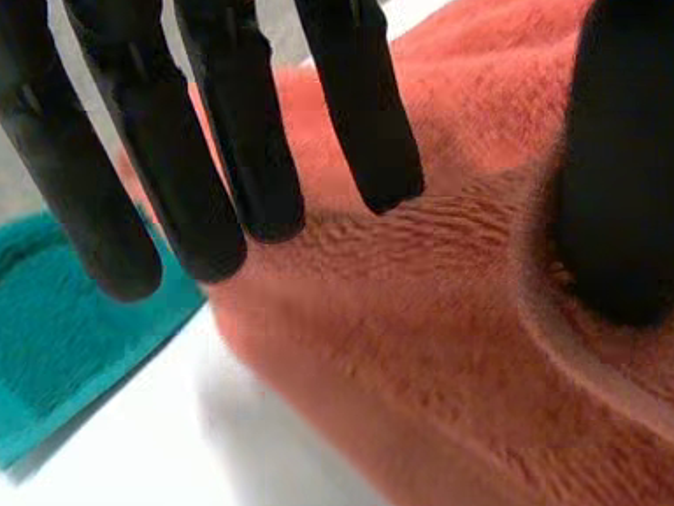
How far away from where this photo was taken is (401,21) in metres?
0.499

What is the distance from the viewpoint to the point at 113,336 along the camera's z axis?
0.758 feet

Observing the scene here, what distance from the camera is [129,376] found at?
22.7 cm

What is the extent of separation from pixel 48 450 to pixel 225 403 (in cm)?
8.0

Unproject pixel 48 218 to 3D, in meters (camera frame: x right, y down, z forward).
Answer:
(-0.117, -0.014, 0.279)

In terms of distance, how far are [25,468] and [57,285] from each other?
6.6 centimetres

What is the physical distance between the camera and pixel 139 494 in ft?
0.546

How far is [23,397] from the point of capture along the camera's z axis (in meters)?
0.221

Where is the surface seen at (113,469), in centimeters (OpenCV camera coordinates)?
(-6.2, 6.0, 18.4)

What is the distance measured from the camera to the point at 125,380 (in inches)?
8.90

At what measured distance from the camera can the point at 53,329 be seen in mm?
236

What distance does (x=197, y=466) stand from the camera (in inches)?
6.39

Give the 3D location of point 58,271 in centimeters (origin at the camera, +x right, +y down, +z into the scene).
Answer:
(-10.4, 0.7, 25.4)

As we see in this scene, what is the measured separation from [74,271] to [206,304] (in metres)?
0.053

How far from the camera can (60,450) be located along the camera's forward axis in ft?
0.697
